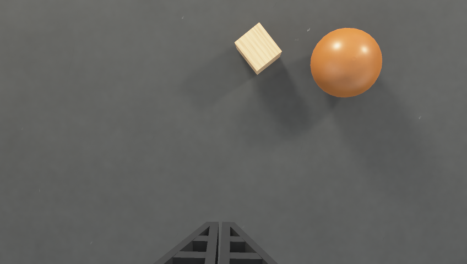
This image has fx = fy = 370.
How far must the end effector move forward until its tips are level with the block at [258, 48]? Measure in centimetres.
27.3 cm
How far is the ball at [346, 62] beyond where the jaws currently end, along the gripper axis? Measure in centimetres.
23.8 cm
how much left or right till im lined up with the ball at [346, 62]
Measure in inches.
right by 4.1 in
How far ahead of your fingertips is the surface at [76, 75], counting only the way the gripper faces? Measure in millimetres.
318 mm
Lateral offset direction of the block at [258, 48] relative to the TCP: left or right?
right
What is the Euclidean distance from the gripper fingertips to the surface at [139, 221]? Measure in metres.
0.333 m
